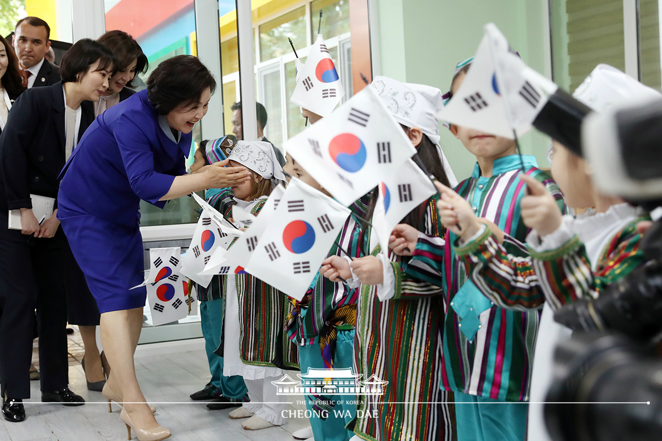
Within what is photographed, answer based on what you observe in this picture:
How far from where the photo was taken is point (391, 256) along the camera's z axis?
130 centimetres

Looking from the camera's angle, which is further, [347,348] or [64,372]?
[64,372]

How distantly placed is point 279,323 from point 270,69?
3.14 metres

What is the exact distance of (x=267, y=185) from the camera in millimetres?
2357

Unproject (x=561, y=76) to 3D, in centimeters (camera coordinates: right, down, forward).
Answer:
(173, -107, 421)

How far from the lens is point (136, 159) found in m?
1.91

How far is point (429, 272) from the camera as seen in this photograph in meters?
1.22

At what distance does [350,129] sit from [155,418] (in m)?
1.80

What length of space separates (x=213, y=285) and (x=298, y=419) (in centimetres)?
67

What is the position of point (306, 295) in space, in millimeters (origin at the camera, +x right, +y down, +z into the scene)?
(-77, 238, 1778)

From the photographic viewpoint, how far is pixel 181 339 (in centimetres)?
360

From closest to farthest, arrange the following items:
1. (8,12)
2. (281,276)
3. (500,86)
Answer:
(500,86) < (281,276) < (8,12)

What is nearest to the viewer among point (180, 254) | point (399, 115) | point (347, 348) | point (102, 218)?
point (399, 115)

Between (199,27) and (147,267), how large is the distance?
158 cm

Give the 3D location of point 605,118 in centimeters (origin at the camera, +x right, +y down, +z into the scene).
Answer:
(23, -8, 46)

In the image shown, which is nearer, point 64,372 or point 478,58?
point 478,58

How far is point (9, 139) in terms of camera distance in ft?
7.66

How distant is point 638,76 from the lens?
3.62 metres

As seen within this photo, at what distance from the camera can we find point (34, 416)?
2371 millimetres

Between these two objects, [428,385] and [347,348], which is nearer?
[428,385]

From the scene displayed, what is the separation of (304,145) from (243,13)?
3.13m

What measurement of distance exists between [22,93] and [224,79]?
1.52m

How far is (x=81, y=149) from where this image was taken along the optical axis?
80.4 inches
